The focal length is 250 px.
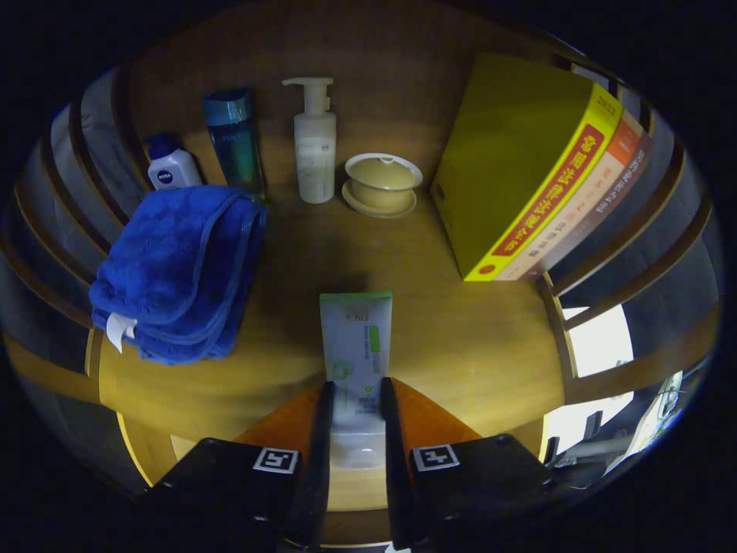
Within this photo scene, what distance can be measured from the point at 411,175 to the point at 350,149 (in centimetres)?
9.4

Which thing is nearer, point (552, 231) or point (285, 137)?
point (552, 231)

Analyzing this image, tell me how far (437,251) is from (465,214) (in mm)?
62

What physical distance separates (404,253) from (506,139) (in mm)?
182

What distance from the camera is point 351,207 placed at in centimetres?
30.9

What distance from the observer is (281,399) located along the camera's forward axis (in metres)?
0.18

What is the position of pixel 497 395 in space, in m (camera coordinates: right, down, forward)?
(0.134, 0.136, 0.205)

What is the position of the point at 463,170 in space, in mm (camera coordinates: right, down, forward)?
(109, -140, 250)

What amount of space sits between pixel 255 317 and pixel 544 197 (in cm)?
28.0

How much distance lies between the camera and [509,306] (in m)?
0.26

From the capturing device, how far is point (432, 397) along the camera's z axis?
0.20 m

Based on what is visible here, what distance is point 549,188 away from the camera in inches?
5.52

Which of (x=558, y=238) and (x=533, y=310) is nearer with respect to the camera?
(x=558, y=238)

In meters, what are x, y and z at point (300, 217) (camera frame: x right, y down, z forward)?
(-0.084, -0.084, 0.298)

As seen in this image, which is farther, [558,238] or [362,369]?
[558,238]

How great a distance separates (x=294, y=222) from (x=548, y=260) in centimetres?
30.9

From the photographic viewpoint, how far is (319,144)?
237 millimetres

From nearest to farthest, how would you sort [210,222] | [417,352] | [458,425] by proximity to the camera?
[458,425], [210,222], [417,352]

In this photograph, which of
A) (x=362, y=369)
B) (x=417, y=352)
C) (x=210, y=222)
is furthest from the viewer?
(x=417, y=352)

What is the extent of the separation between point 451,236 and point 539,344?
0.619 feet

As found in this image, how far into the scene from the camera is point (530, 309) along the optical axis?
26.5 cm

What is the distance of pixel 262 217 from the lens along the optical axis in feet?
0.68

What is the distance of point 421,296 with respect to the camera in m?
0.26
